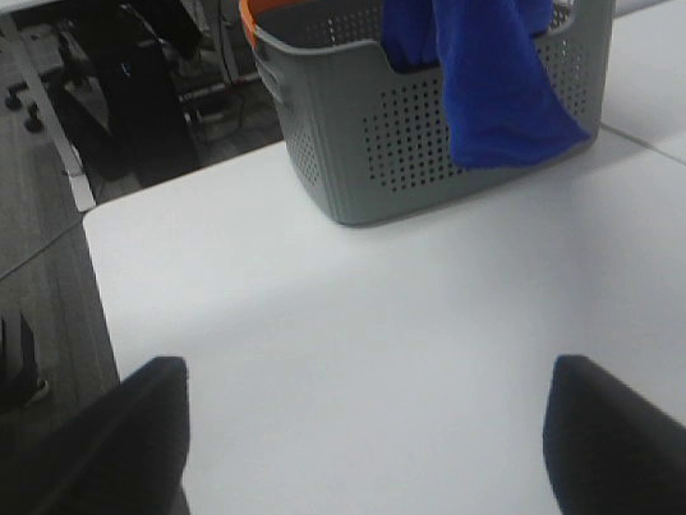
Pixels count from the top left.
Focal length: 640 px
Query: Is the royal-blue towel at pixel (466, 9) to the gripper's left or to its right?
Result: right
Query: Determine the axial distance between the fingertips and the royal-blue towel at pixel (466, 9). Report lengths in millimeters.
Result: 327 mm
